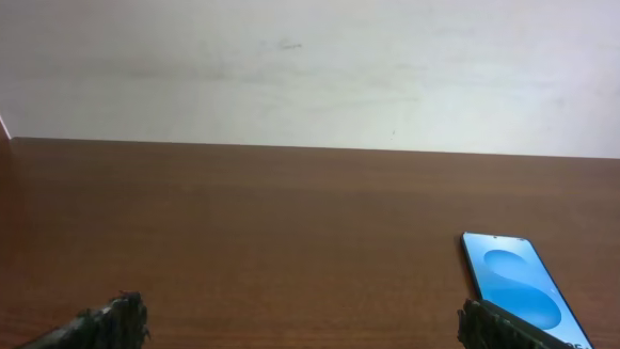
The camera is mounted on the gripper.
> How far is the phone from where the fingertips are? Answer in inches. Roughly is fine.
roughly 13 inches
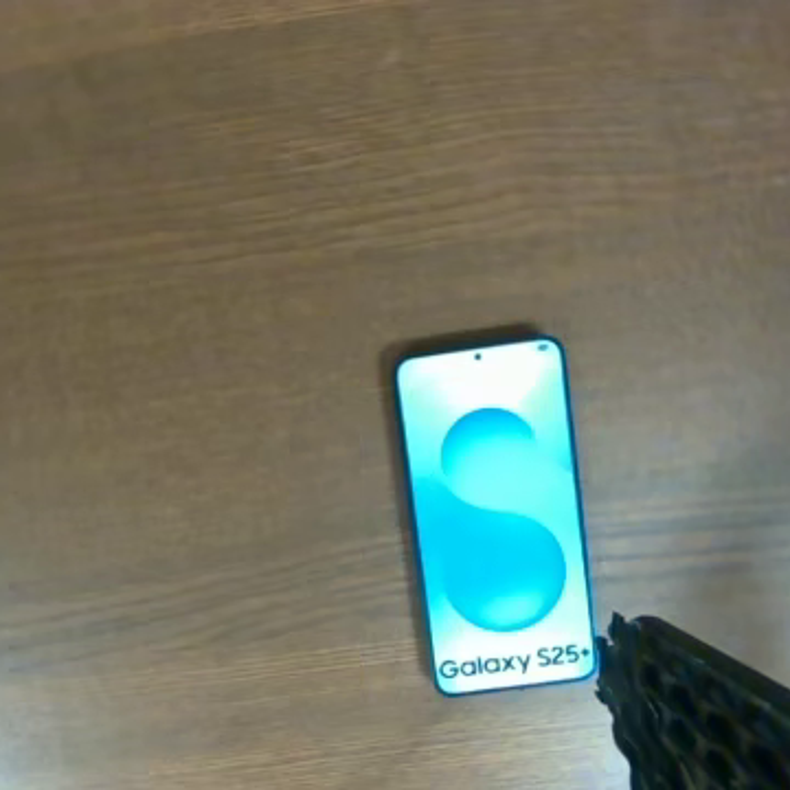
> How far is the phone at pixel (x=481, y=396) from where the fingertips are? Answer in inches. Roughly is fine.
roughly 9 inches
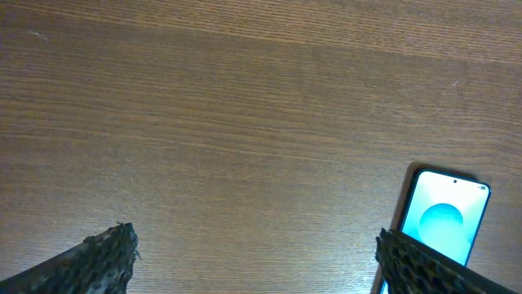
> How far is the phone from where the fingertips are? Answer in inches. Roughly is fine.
roughly 10 inches
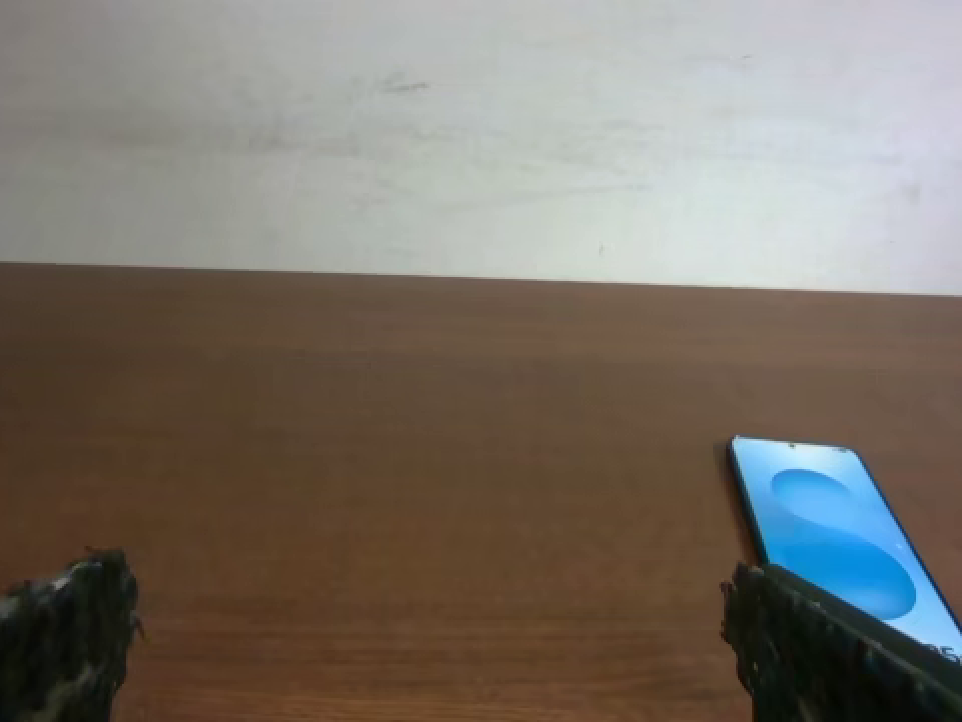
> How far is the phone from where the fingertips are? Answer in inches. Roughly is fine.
roughly 13 inches
